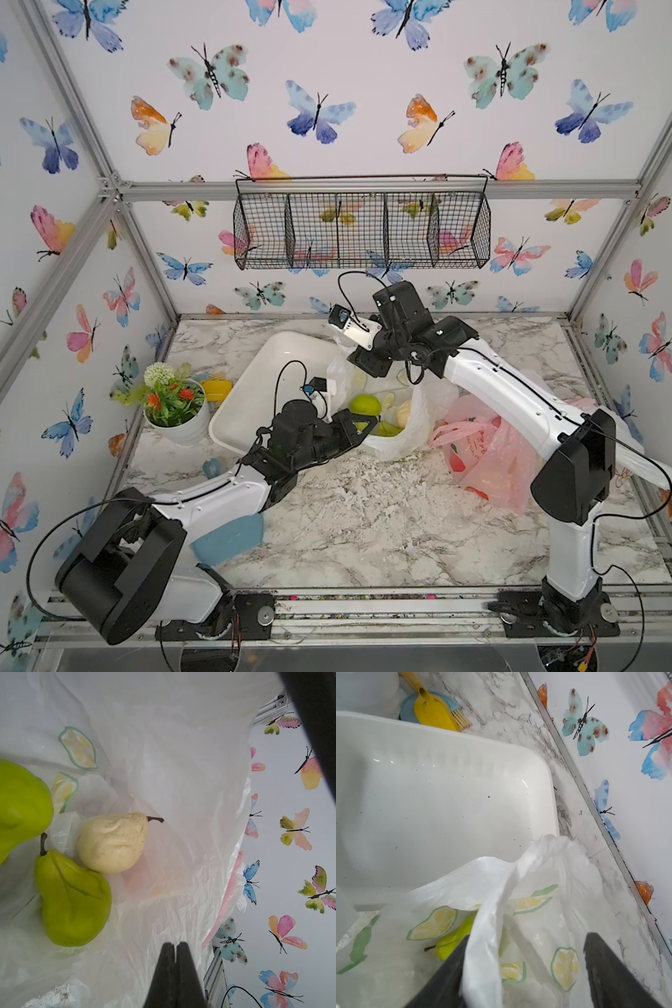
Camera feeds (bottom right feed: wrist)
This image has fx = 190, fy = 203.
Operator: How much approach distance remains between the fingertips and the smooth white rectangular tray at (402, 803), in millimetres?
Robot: 241 millimetres.
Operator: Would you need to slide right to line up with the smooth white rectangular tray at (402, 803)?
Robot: No.
